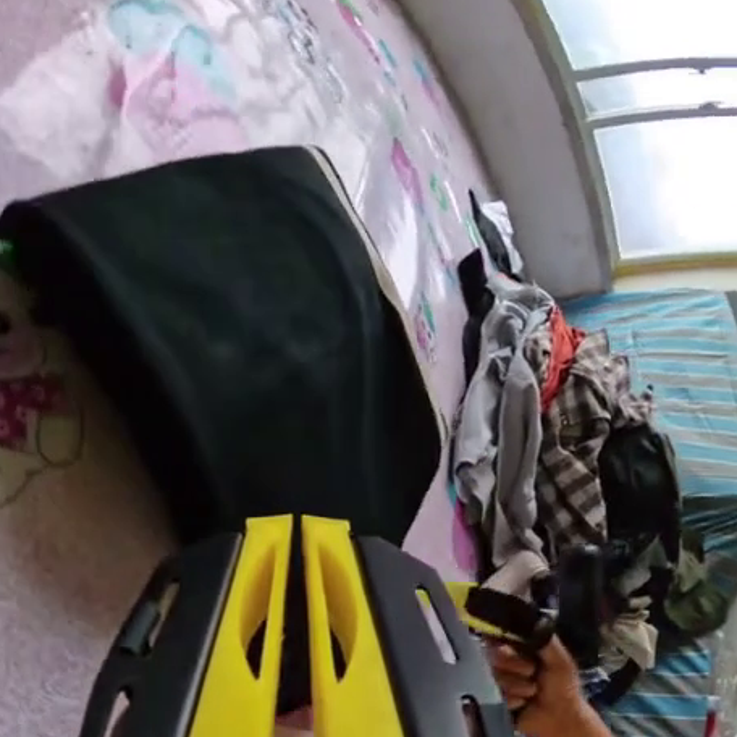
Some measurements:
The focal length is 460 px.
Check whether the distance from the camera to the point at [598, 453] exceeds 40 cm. Yes
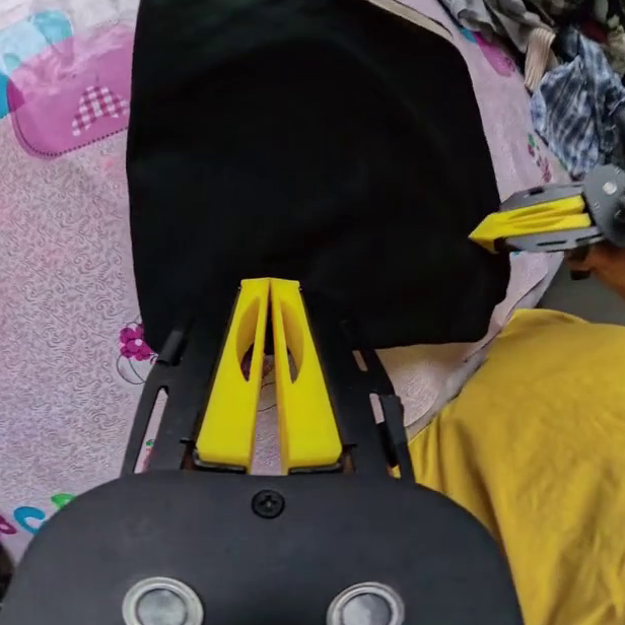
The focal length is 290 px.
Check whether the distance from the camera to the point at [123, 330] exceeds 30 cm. No
